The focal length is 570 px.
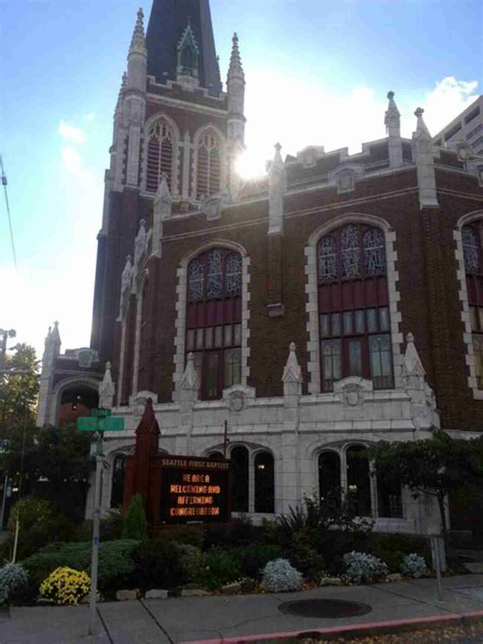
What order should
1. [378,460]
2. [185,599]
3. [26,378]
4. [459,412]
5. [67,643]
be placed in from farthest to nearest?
[26,378] → [459,412] → [378,460] → [185,599] → [67,643]

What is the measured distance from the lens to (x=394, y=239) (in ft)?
69.5

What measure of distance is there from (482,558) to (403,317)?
27.1ft

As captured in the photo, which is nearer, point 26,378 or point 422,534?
point 422,534

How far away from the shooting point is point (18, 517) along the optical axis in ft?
43.3

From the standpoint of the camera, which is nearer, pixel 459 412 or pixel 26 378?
pixel 459 412

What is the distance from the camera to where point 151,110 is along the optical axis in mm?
43469

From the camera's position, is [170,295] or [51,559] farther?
[170,295]

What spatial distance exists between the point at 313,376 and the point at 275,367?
1.50 metres

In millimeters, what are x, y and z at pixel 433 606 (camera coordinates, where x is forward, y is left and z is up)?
(9562, -3226, -4788)

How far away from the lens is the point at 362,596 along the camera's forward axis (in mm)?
10484

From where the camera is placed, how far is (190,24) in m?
51.6

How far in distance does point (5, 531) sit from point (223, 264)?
1596cm

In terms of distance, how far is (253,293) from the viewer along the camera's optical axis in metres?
22.9

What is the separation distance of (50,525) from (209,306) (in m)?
11.9

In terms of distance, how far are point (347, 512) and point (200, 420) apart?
783 centimetres

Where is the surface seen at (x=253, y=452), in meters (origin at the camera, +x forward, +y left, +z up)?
(19.16, -0.39, -4.41)

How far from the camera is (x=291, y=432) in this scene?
1836cm

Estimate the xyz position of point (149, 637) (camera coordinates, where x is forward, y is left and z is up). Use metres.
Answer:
(7.73, 1.25, -4.30)

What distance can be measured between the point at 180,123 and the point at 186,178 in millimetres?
5014

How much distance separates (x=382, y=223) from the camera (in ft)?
70.5

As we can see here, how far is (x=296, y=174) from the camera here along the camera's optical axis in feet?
88.2

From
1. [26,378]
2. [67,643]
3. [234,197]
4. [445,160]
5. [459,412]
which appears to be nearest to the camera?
[67,643]
